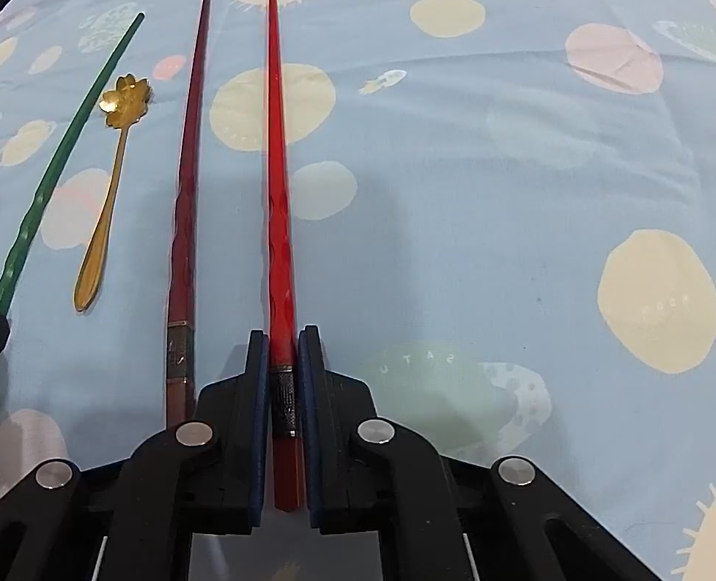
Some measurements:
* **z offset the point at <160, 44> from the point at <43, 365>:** 6.7 centimetres
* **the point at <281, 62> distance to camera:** 18.0 centimetres
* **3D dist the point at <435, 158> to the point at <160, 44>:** 16.8 centimetres
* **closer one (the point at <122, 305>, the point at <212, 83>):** The point at <122, 305>
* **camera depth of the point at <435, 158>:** 14.9 centimetres
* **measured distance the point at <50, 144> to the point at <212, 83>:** 9.4 centimetres
